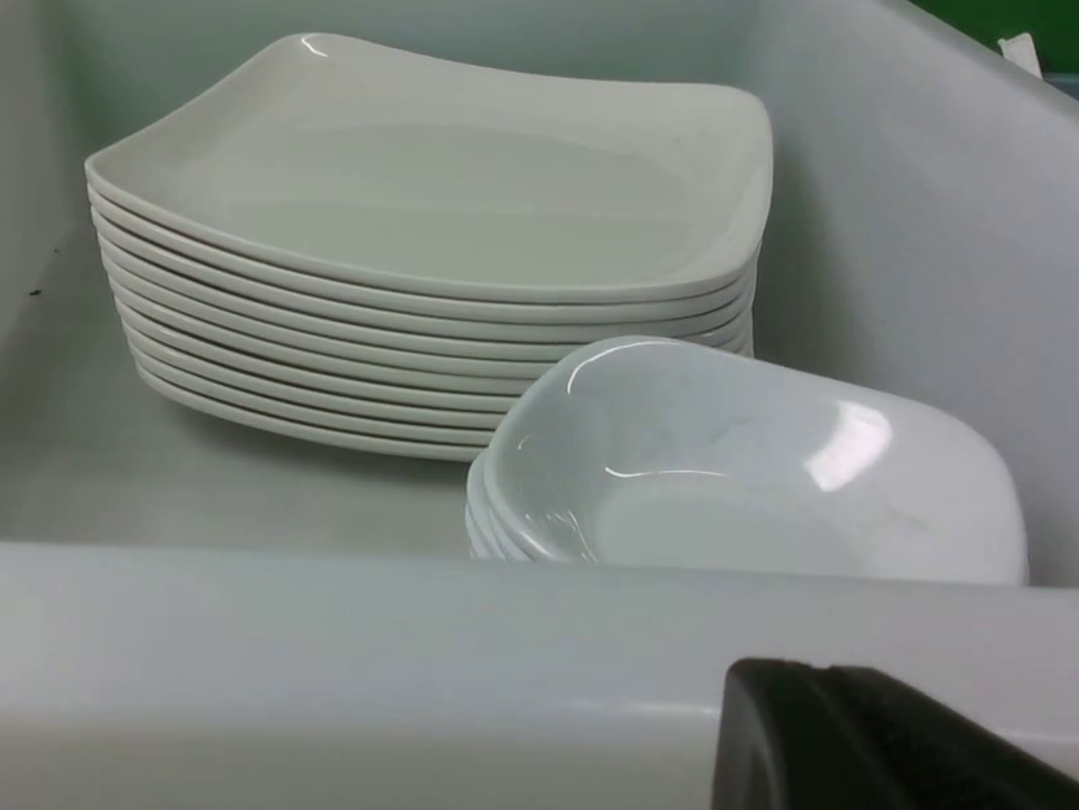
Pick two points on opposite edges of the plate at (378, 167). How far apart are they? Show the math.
True size ~ 24.3 cm
Edge pixels: (138, 132), (766, 215)
Size in pixels = sqrt((766 - 138)**2 + (215 - 132)**2) = 633 px
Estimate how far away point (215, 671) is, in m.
0.141
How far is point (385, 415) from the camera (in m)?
0.399
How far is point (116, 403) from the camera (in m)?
0.474
